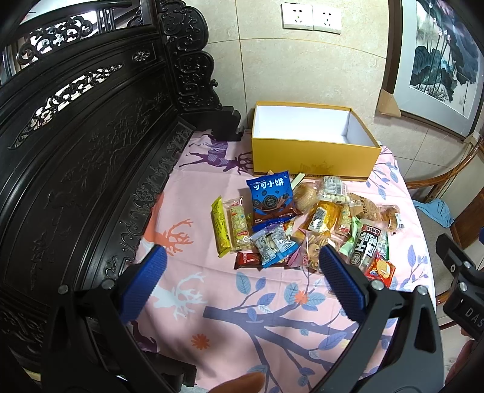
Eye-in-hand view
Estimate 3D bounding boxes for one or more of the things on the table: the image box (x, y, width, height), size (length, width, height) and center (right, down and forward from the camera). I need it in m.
1. yellow snack package: [302, 201, 40, 36], [0.096, 0.056, 0.040], [0.170, 0.046, 0.363] m
2. yellow snack package: [211, 197, 20, 61], [0.127, 0.030, 0.022], [-0.046, 0.064, 0.385] m

